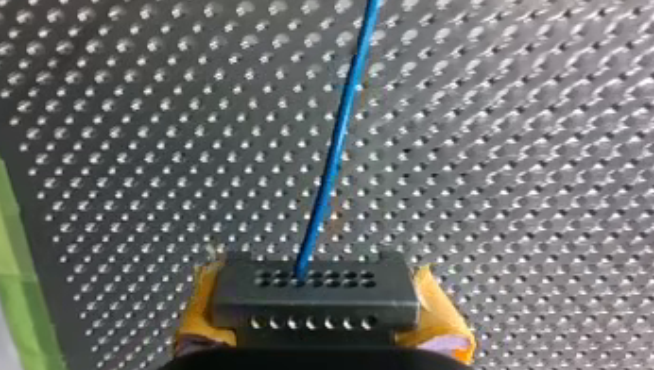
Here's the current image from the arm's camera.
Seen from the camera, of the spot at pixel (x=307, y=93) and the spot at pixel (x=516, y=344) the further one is the spot at pixel (x=516, y=344).
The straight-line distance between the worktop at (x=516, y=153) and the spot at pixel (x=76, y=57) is 30 centimeters.
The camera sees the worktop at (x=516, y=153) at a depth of 39 centimeters.
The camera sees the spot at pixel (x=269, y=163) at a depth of 40 centimeters.
